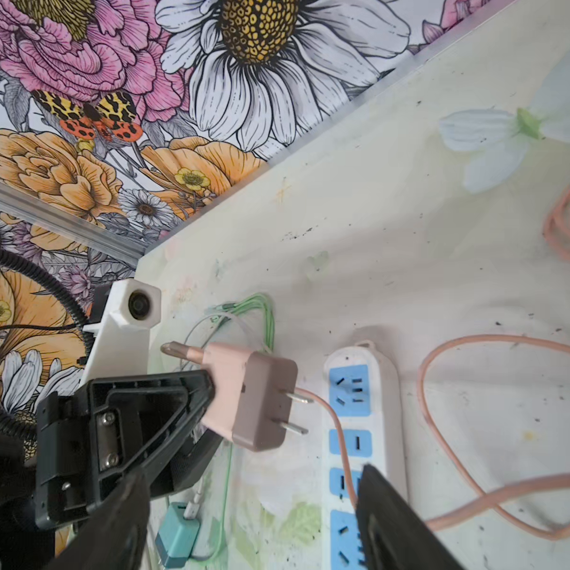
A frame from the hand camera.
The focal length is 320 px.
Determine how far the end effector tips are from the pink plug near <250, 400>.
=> Approx. 5.3 cm
